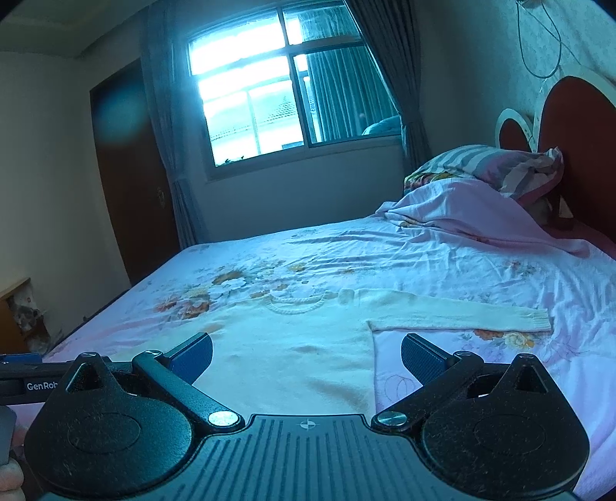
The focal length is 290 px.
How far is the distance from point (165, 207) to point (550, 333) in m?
2.68

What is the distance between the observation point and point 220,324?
69.0 centimetres

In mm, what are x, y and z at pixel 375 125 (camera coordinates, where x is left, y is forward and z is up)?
(-593, 2243, 1228)

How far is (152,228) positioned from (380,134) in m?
2.18

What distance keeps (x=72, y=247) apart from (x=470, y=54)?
358.0 cm

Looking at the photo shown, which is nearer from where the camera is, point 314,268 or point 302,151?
point 314,268

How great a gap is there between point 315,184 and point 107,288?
7.484 ft

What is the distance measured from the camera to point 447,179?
3.147 feet

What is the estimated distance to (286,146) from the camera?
88.28 inches

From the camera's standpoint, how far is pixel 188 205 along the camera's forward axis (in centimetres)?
220.5

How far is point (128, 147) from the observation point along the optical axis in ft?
7.13

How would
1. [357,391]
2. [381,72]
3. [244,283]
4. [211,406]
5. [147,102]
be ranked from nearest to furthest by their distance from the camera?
[211,406]
[357,391]
[244,283]
[381,72]
[147,102]

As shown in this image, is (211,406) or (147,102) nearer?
(211,406)

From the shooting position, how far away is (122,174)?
7.493ft

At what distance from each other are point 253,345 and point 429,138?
79.98 inches

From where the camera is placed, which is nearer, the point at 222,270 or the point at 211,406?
the point at 211,406

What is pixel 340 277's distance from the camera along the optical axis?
834 millimetres

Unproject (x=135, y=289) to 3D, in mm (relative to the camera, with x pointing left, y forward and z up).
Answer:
(775, 1124, -103)

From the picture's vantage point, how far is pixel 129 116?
6.765 ft

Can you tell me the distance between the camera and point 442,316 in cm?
54.3

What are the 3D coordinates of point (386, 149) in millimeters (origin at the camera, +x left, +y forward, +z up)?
(-601, 2007, 889)

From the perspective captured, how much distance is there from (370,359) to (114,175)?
2946mm

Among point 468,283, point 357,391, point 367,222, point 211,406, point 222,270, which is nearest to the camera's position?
point 211,406
